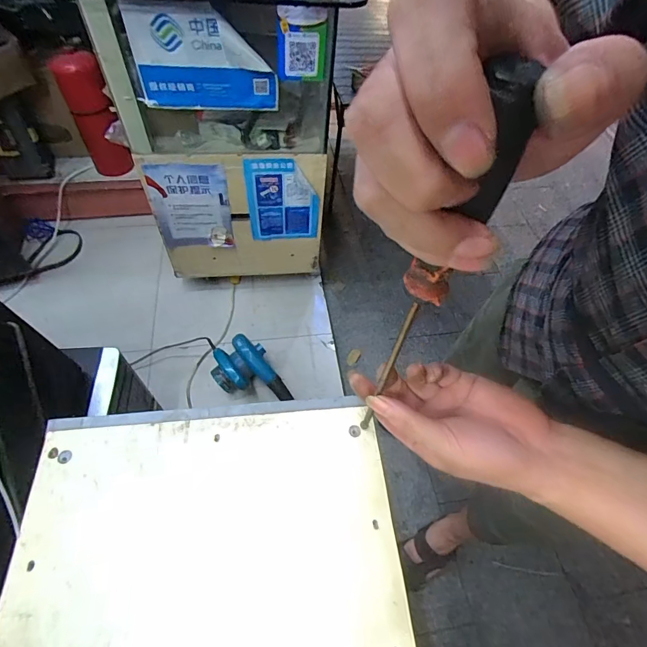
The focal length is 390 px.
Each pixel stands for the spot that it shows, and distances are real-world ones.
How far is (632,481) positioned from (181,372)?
116.2cm

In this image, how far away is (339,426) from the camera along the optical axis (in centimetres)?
38.3

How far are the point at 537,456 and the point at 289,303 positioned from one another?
1.16 m

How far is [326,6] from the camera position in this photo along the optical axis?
0.75 metres

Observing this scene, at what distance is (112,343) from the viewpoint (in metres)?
1.28

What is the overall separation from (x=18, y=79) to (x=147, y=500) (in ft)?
5.07

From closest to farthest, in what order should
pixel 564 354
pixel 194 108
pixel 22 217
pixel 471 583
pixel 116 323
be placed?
pixel 564 354, pixel 194 108, pixel 471 583, pixel 116 323, pixel 22 217

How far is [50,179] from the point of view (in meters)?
1.45

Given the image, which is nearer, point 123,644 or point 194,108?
point 123,644

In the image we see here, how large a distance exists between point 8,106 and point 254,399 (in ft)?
4.17

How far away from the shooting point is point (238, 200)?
1116 mm

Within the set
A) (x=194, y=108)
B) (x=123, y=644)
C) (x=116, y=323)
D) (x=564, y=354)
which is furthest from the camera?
(x=116, y=323)

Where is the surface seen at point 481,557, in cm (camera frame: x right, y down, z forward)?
(45.0, 66.8, 110.6)

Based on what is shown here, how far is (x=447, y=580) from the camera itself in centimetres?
107.2

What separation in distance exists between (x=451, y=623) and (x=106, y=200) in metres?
1.81

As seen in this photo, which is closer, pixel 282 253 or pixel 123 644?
pixel 123 644

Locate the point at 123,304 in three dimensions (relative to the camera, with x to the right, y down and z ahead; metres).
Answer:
(-0.703, -0.066, 1.363)

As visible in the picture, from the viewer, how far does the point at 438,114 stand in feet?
0.35

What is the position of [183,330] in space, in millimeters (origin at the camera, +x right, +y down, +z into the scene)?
(-485, 24, 1350)

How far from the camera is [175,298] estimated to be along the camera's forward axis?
136.8 cm

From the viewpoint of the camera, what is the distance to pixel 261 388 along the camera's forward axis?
3.888 ft

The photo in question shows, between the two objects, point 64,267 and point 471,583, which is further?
point 64,267

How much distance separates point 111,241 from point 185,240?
0.49 metres
